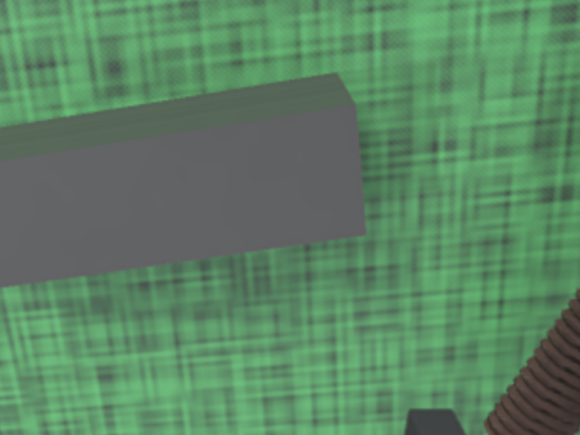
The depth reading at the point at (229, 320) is 244 mm.
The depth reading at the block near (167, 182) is 198 mm.
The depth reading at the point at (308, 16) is 209 mm.
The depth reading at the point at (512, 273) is 248 mm.
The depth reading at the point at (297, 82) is 213 mm.
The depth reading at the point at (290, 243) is 209 mm.
